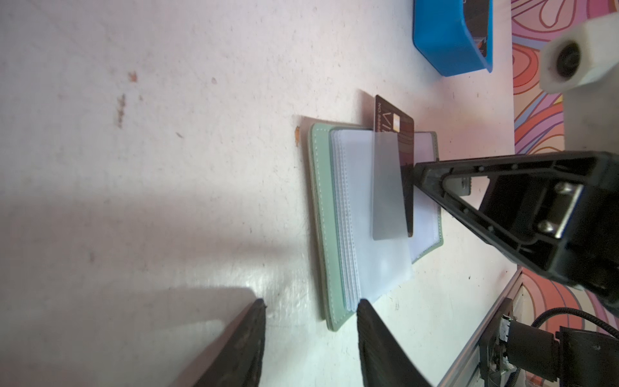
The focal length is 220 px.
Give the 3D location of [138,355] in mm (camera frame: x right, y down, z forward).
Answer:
(-57, 50, 71)

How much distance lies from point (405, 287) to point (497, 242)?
0.077 meters

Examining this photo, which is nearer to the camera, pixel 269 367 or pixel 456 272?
pixel 269 367

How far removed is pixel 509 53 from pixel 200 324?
74.3 cm

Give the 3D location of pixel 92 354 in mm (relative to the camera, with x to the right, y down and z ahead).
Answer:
(-65, 45, 64)

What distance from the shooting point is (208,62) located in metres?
0.085

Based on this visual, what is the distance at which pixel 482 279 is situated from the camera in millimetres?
331

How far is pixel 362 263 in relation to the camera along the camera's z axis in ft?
0.405

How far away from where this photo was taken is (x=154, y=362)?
73mm

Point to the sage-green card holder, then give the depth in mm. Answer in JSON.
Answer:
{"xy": [319, 201], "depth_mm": 107}

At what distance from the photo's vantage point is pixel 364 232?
0.125 metres

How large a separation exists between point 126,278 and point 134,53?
0.068 metres

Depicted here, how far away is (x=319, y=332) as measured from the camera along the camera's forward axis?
0.394ft

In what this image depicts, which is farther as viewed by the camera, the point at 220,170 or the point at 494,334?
the point at 494,334

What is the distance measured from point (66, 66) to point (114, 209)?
0.040 m

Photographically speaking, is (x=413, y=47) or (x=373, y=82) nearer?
(x=373, y=82)

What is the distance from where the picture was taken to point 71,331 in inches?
2.41

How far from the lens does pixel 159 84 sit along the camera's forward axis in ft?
0.245

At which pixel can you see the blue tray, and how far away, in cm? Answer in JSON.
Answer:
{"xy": [446, 44], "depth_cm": 18.4}
